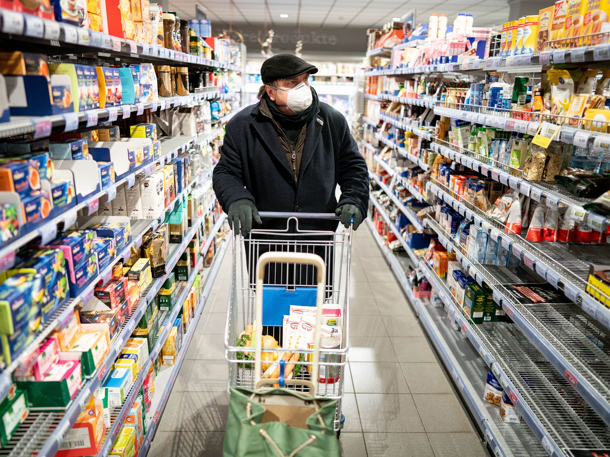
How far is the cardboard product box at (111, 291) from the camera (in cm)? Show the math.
Edge pixels: (94, 290), (127, 290)
True span ≈ 16.5 cm
Span in pixels = 127 - 94 = 33 px
Focal length ≈ 450 px
Depth = focal length · true span / span in pixels = 450 · 16.5 / 33 = 225.0 cm
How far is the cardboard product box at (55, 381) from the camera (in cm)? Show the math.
Edge pixels: (20, 389), (80, 352)
True span ≈ 25.9 cm
Span in pixels = √((80 - 20)² + (389 - 352)²) = 70 px
Depth = focal length · true span / span in pixels = 450 · 25.9 / 70 = 166.5 cm
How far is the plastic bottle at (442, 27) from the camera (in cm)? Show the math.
Edge pixels: (443, 13), (441, 38)
True span ≈ 27.3 cm
Span in pixels = √((443 - 441)² + (38 - 13)²) = 25 px
Depth = focal length · true span / span in pixels = 450 · 27.3 / 25 = 491.4 cm
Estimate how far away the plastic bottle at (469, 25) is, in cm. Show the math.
Edge pixels: (469, 13), (468, 34)
True span ≈ 21.0 cm
Span in pixels = √((469 - 468)² + (34 - 13)²) = 21 px
Depth = focal length · true span / span in pixels = 450 · 21.0 / 21 = 450.0 cm
